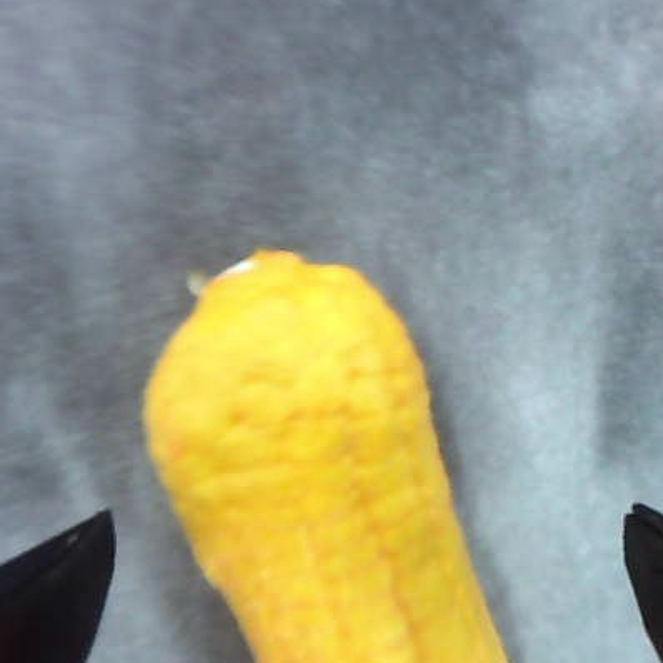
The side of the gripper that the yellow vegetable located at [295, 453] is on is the left.
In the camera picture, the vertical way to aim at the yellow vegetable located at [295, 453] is up.
